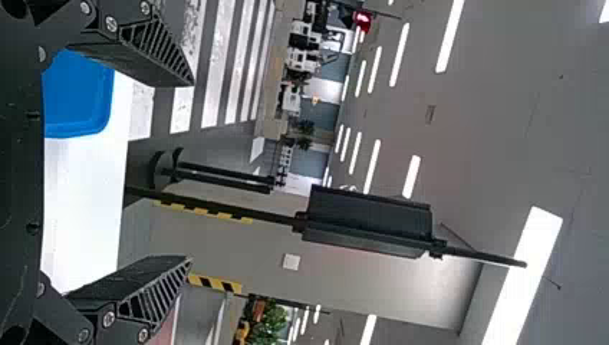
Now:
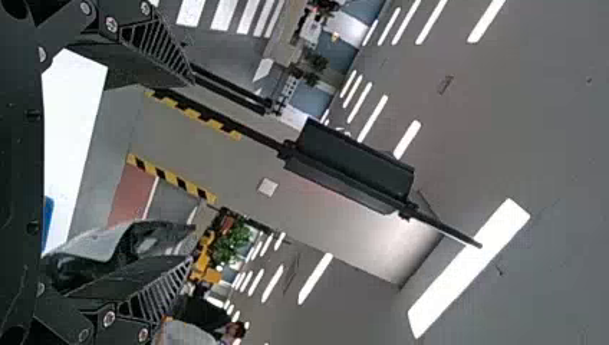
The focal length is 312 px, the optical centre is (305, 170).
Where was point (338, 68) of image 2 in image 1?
[325, 126]
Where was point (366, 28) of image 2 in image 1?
[341, 84]
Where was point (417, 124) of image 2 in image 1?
[416, 158]
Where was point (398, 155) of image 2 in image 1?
[408, 195]
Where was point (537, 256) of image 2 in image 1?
[589, 259]
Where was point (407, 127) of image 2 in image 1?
[408, 164]
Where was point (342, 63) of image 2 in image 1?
[328, 121]
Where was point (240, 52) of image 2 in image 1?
[232, 139]
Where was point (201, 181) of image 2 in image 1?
[224, 274]
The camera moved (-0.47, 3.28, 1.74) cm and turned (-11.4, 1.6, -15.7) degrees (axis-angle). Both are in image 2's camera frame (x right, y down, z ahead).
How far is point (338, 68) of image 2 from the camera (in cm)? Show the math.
In image 1: (325, 126)
Lens distortion: small
With the camera's turn undone = (325, 126) rotated by (11.4, -1.6, 15.7) degrees = (337, 67)
Disparity in x = 337 - 338 = -1 px, too small to triangulate
Estimated depth ~ 1107.8 cm
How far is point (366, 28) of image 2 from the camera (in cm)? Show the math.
In image 1: (341, 84)
Lens distortion: small
With the camera's turn undone = (341, 84) rotated by (11.4, -1.6, 15.7) degrees = (367, 27)
Disparity in x = 367 - 366 = 1 px, too small to triangulate
Estimated depth ~ 1070.4 cm
